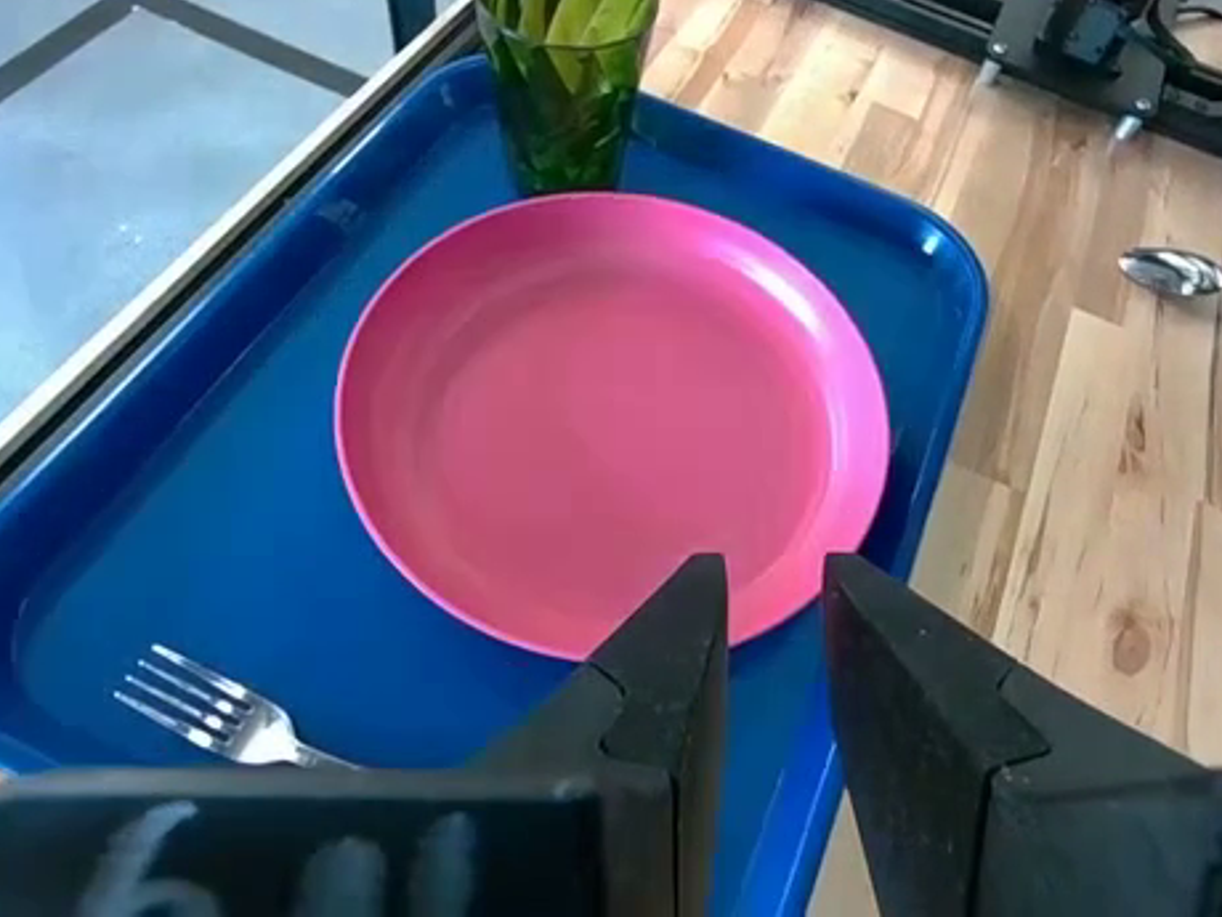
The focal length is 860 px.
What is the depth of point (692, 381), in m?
0.44
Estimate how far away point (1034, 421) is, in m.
0.47
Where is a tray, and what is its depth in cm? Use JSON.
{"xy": [147, 546], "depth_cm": 36.5}
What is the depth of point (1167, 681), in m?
0.41
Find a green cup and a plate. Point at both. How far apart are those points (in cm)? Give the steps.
Green cup: at (567, 11), depth ≈ 45.1 cm
Plate: at (612, 407), depth ≈ 42.5 cm
Offset across the image ≈ 21.2 cm
Depth offset = 45.1 - 42.5 = 2.6 cm
Straight-line distance = √(offset across the image² + depth offset²) = √(21.2² + 2.6²) = 21.4 cm
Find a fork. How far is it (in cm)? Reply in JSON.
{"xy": [176, 692], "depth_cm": 33.6}
